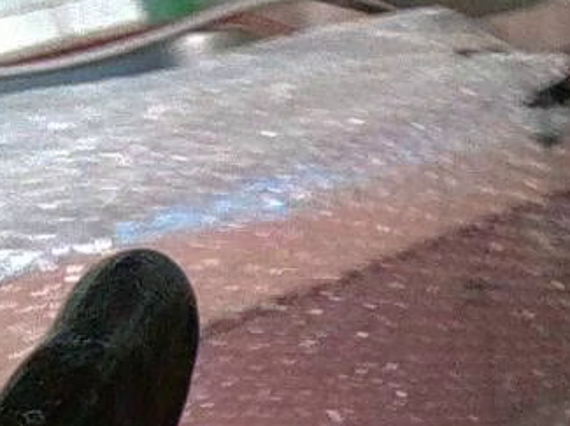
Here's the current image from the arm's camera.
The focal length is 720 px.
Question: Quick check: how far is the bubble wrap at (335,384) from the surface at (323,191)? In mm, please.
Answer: ~120 millimeters

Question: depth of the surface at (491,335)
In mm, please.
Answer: ~427 millimeters

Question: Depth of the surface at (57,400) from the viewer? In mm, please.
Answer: ~68 millimeters

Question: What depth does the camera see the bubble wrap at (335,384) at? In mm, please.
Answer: ~397 millimeters

